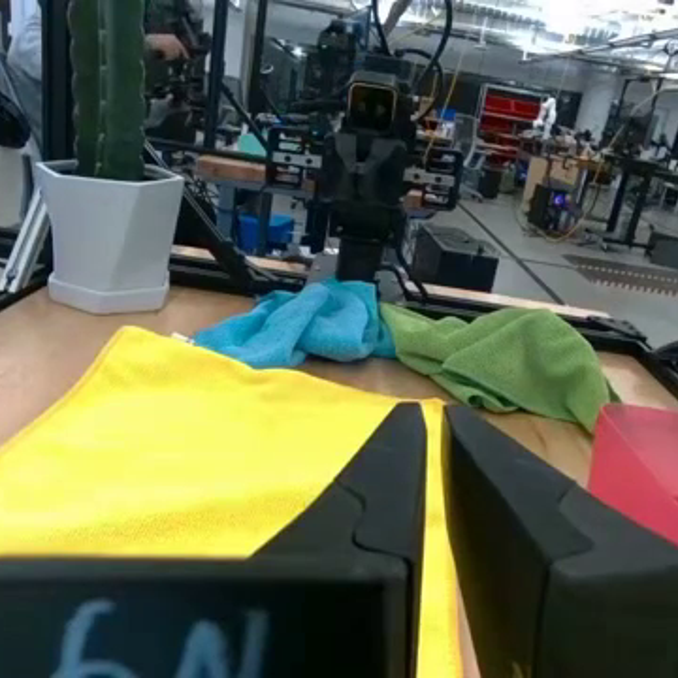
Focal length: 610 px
The yellow cloth at pixel (x=191, y=445) sideways from the fingers: how far?
1. left: 5.3in
2. right: 5.3in

1. left: 5.3in

Please estimate how far the yellow cloth at pixel (x=191, y=445) lies ahead of the gripper tips along its pointing axis.
1. 6.7in
2. 4.0in
3. 11.1in

3. 11.1in

